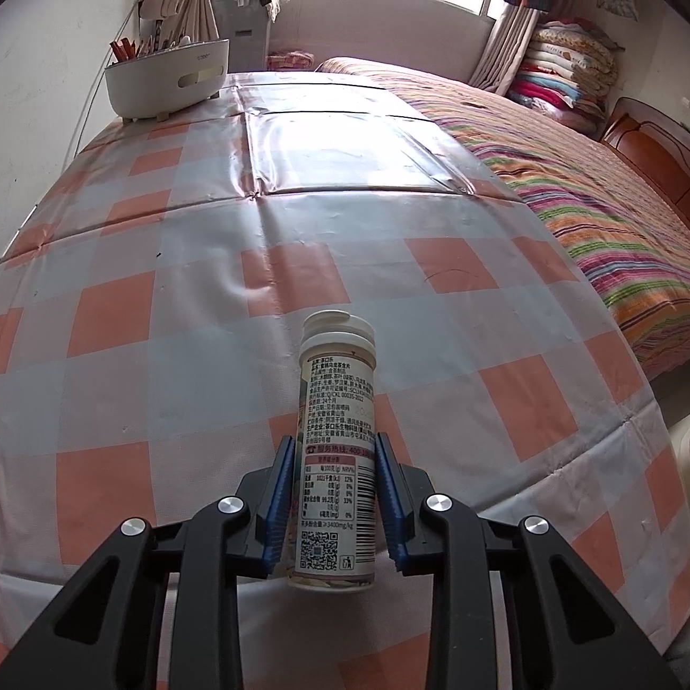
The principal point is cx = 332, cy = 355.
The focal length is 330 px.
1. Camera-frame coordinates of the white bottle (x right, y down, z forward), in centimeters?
[0.0, 3.0, 10.3]
